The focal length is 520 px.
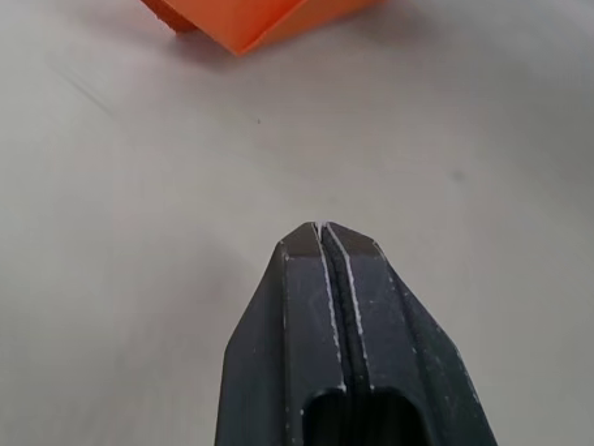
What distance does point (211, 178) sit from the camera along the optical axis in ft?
0.498

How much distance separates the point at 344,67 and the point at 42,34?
0.108m

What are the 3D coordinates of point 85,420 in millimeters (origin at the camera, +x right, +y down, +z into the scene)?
(-45, 42, 109)

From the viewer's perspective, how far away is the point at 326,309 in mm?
67

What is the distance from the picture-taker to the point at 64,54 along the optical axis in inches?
6.33

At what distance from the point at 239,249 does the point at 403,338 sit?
8.2cm

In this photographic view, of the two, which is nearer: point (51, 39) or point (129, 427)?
point (129, 427)

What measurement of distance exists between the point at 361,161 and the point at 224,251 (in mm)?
61

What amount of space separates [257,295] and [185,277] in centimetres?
6.2

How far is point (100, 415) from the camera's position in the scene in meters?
0.110

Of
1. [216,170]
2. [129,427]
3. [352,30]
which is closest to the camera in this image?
[129,427]

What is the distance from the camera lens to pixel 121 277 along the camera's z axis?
0.414 feet

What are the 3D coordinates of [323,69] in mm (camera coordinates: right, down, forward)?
(10, -58, 193)

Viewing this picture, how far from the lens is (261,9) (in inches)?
6.49

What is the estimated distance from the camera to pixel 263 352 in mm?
64

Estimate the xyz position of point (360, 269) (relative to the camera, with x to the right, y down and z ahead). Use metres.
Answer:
(0.009, 0.006, 0.072)

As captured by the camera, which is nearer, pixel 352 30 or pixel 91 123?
pixel 91 123

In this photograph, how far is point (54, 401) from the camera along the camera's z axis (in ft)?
0.358

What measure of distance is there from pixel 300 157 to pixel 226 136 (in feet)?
0.082

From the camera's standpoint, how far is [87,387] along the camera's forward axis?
0.368ft

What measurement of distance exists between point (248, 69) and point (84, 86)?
5.6 centimetres

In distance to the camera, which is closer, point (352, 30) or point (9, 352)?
point (9, 352)

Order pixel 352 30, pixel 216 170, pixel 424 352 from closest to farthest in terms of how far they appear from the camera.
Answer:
pixel 424 352 < pixel 216 170 < pixel 352 30
